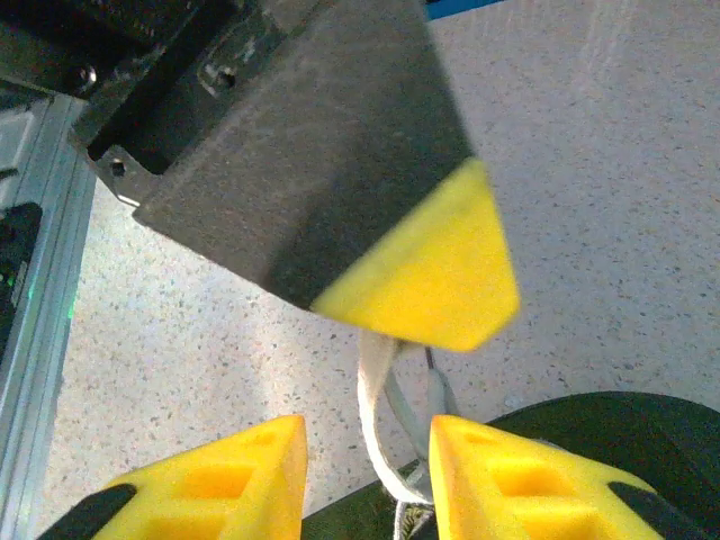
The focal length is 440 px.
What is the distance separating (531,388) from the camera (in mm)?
255

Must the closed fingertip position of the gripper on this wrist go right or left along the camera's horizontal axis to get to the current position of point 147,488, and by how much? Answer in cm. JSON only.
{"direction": "left", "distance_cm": 3.2}

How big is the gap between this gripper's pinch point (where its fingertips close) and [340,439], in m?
0.17

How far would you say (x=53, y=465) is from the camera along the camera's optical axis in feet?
0.89

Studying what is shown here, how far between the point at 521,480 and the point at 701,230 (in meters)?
0.32

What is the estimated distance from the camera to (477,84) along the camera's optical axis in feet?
1.44

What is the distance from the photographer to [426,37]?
2.35 inches

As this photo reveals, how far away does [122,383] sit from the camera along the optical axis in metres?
0.30

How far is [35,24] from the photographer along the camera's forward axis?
0.214ft

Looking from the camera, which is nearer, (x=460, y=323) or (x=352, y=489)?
(x=460, y=323)

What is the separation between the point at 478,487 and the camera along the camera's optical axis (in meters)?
0.06

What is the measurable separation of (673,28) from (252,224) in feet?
1.84

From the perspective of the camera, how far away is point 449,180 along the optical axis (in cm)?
6.4

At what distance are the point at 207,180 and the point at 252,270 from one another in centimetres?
1.5

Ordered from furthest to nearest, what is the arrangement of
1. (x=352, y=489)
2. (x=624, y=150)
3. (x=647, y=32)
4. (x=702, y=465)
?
(x=647, y=32), (x=624, y=150), (x=352, y=489), (x=702, y=465)

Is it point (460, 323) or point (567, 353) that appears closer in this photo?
point (460, 323)

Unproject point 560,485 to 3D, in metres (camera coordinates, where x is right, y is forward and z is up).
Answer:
(0.030, 0.066, -0.032)

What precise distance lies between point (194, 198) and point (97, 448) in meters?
0.28

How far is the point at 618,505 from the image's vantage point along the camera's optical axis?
2.26 inches

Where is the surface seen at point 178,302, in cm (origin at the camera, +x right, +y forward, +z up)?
(-13.8, 33.1, -2.1)

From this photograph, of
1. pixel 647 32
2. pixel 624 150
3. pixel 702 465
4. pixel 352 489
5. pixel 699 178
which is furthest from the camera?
pixel 647 32

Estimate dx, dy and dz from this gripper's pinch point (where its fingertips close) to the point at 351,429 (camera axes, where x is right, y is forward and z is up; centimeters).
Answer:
(-0.7, 16.4, -5.6)

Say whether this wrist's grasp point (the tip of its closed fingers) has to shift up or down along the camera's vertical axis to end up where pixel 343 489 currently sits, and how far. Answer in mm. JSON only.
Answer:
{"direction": "down", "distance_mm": 82}

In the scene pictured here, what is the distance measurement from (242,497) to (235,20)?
74 mm

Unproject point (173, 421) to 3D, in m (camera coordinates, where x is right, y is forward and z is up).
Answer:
(-0.118, 0.275, -0.092)

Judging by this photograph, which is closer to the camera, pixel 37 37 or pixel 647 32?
pixel 37 37
